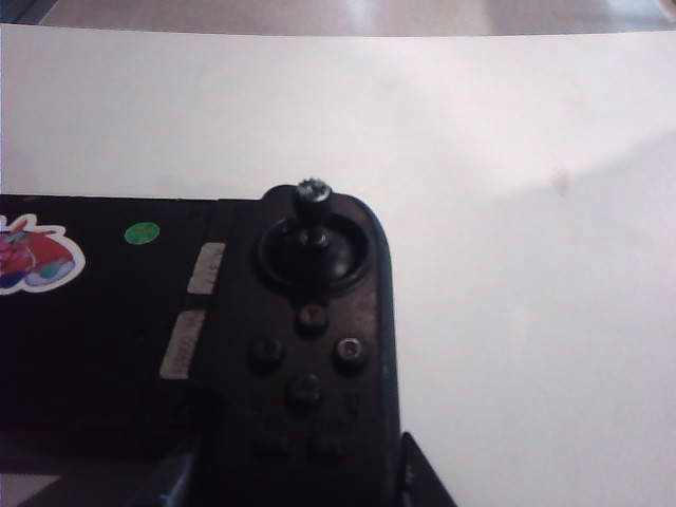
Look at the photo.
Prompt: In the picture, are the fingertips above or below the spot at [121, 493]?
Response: above

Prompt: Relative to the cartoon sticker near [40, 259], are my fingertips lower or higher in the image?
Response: lower

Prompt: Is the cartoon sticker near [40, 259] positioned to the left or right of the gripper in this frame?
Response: left

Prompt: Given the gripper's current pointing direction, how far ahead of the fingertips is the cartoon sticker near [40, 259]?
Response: about 5.5 cm

